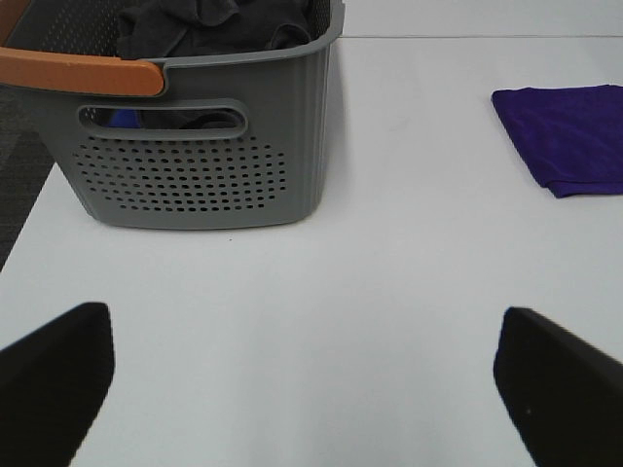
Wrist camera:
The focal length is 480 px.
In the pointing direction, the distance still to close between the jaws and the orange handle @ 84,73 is twenty-two centimetres.
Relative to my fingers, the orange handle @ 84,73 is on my left.
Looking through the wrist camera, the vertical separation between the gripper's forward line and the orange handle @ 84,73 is five centimetres up.
